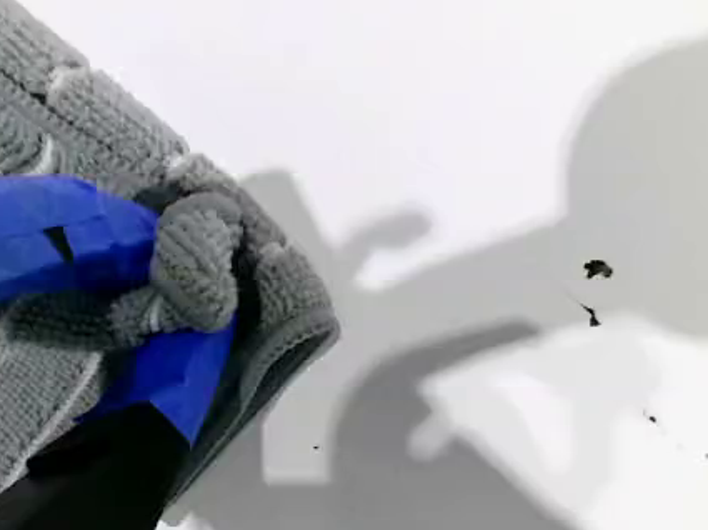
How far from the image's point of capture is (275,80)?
0.131m

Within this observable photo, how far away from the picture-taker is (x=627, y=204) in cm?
12.8

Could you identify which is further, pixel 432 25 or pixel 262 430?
pixel 262 430

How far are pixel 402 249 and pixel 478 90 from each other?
3.2 cm

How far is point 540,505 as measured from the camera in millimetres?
156

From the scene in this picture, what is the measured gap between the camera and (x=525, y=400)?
0.483 feet

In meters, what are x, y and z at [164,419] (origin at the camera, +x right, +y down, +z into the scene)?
(-0.026, 0.021, 0.103)

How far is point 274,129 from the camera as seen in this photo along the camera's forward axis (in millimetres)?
135

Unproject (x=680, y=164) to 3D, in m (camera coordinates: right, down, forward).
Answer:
(0.051, -0.016, 0.124)

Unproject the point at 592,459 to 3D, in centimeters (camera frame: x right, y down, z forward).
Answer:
(4.5, 3.6, 14.9)

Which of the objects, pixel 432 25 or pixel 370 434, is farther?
pixel 370 434

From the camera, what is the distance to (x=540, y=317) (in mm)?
140

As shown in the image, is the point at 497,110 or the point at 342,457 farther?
the point at 342,457

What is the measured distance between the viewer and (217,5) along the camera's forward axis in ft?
0.417

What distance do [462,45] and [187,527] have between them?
0.129 metres

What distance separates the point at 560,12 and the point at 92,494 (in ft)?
0.314

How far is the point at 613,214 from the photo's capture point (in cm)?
12.9

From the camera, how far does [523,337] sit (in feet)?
0.466

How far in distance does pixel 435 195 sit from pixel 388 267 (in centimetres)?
1.7

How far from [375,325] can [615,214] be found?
4.8cm

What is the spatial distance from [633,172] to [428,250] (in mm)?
36
